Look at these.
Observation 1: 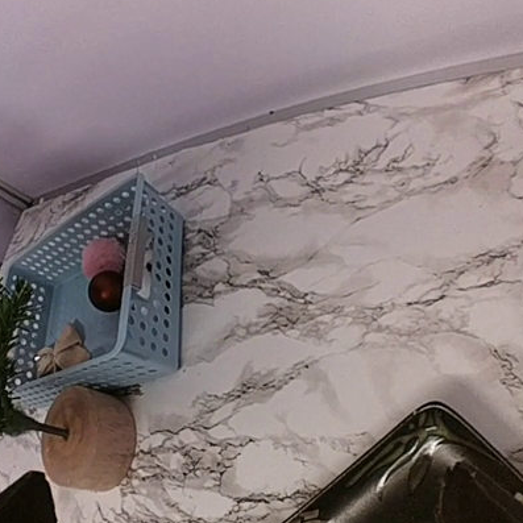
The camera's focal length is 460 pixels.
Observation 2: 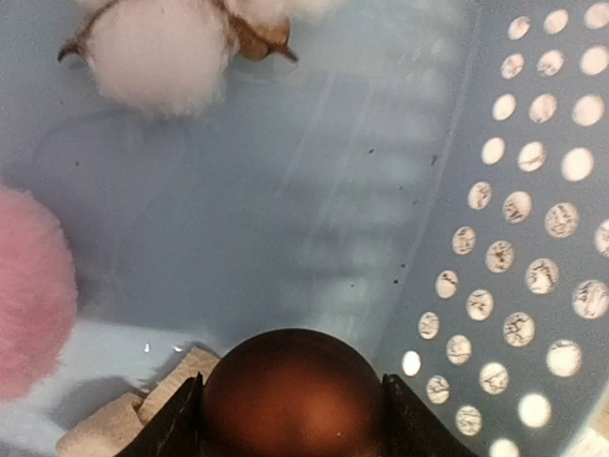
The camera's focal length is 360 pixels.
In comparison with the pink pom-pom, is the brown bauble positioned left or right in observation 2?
right
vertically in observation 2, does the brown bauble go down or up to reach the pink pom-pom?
up
